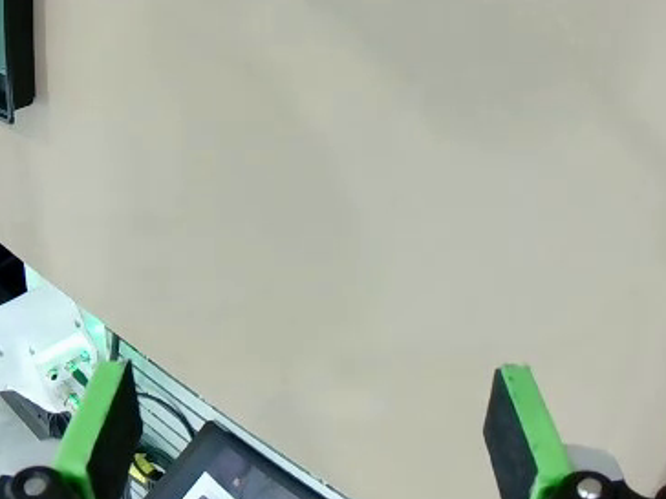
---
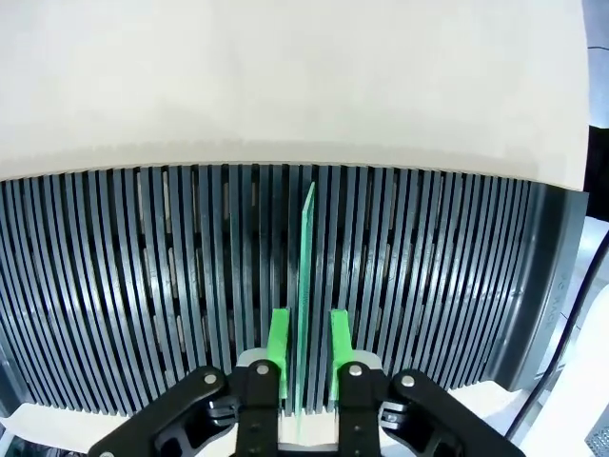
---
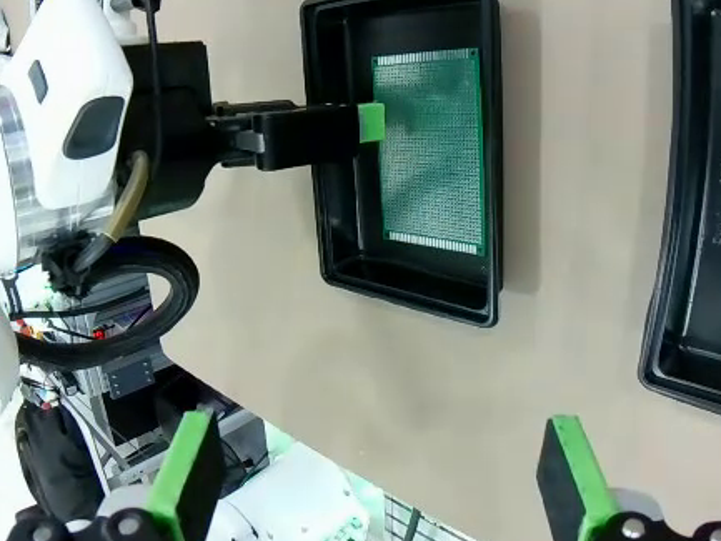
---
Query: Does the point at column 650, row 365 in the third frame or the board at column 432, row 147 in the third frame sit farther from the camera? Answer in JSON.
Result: {"value": "board at column 432, row 147 in the third frame"}
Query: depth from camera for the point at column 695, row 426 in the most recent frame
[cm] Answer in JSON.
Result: {"value_cm": 27.7}
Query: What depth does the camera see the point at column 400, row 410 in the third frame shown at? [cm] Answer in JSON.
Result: {"value_cm": 44.1}
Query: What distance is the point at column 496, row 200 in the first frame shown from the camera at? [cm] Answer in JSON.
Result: {"value_cm": 27.8}
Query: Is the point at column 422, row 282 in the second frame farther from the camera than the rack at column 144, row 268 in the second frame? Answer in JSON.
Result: {"value": true}
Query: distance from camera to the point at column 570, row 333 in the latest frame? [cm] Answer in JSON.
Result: {"value_cm": 32.0}
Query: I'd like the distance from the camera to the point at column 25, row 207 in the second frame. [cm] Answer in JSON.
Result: {"value_cm": 15.6}
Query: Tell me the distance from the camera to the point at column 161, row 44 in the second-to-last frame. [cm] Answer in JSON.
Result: {"value_cm": 16.2}
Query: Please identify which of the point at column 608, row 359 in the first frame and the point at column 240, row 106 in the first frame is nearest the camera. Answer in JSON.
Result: {"value": "point at column 608, row 359 in the first frame"}
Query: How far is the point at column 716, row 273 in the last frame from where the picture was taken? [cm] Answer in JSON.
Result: {"value_cm": 24.8}
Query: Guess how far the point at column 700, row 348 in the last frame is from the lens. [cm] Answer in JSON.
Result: {"value_cm": 26.2}
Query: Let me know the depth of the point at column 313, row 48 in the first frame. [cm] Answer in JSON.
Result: {"value_cm": 31.6}
